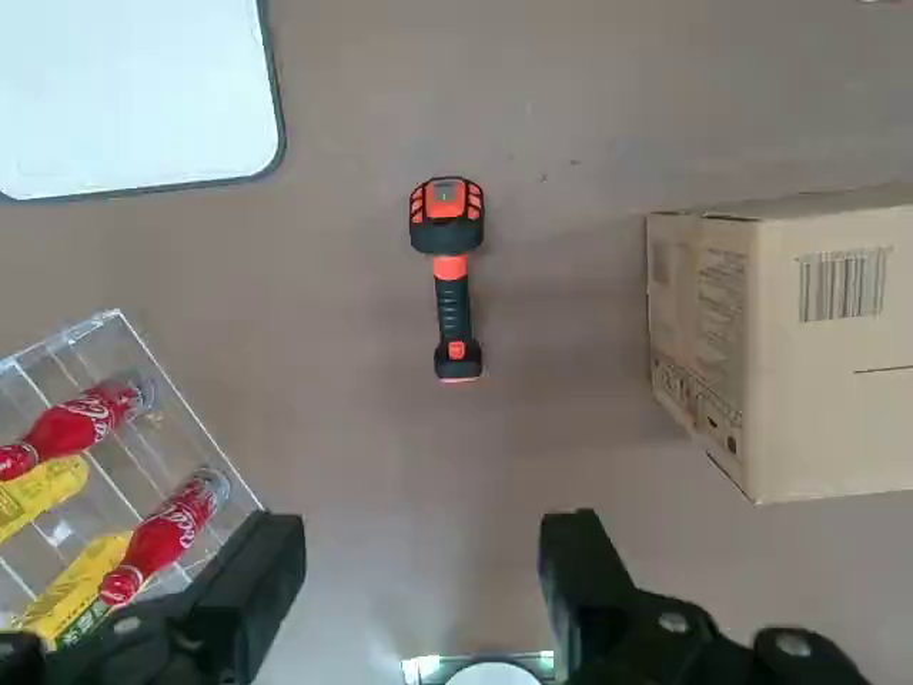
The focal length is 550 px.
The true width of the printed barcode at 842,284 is 5.3 cm.
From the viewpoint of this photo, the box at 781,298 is 35.4 cm away.
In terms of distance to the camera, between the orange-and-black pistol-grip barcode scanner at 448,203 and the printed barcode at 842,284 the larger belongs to the orange-and-black pistol-grip barcode scanner.
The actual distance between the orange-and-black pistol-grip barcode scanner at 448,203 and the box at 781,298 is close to 28.4 cm.
